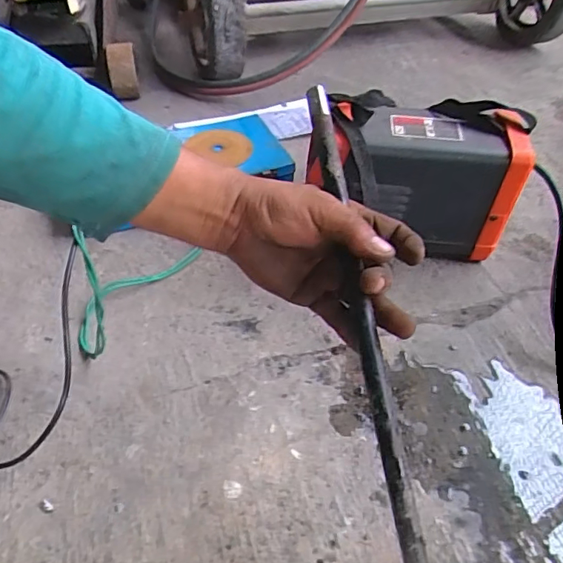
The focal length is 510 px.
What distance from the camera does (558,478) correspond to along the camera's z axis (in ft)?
1.576

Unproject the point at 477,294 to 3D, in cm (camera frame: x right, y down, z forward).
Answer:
(24.6, 1.6, 63.8)

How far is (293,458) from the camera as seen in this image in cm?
48.3

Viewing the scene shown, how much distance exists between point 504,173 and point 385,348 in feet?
0.796

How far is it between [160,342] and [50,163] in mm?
289

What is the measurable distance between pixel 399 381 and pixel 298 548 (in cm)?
19.9

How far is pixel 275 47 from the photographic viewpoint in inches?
43.19

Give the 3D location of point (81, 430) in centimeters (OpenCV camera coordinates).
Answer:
(-19.3, 14.4, 48.9)

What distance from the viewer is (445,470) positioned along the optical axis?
18.92 inches

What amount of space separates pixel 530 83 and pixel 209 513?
1.051 meters

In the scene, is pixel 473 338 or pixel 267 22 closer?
pixel 473 338

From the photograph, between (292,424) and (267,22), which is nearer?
(292,424)

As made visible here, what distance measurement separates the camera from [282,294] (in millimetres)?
385

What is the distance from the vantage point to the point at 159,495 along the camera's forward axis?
45.4 centimetres

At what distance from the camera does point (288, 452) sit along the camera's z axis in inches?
19.18

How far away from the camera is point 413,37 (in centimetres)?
118.3

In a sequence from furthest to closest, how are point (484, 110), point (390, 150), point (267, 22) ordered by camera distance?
point (267, 22) > point (484, 110) > point (390, 150)

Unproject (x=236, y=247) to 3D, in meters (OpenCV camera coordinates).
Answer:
(-0.033, -0.025, 0.373)

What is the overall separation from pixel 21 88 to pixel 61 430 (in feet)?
1.067

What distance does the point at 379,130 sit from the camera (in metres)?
0.599

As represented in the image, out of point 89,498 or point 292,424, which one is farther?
point 292,424

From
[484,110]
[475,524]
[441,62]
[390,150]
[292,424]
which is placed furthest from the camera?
[441,62]

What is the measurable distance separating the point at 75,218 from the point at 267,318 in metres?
0.292
